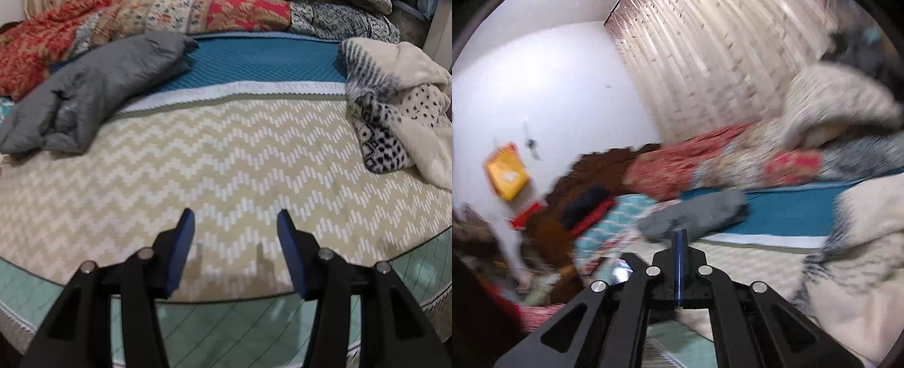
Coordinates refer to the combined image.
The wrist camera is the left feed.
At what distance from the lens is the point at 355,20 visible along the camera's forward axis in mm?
400

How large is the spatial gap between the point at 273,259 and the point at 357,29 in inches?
28.42

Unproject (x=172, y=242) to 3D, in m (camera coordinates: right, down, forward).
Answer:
(-0.023, 0.025, 0.083)

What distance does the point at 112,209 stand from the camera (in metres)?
0.226

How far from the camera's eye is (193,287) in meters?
0.176

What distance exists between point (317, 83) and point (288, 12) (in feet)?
1.025

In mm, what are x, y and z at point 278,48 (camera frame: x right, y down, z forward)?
(128, -334, 420)

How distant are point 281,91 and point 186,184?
9.00 inches

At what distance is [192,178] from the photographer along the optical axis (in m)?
0.241

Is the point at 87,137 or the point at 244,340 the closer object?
the point at 244,340

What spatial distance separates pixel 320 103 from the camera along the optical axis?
30.4 cm

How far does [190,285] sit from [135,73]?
13.12 inches

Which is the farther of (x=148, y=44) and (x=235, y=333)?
(x=148, y=44)

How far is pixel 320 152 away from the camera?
9.76 inches

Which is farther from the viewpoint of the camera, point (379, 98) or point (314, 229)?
point (379, 98)

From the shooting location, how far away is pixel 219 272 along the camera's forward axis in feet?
0.596

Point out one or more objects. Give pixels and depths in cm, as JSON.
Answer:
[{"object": "bed", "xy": [232, 163], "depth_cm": 24.5}]

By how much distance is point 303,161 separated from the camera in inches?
9.52
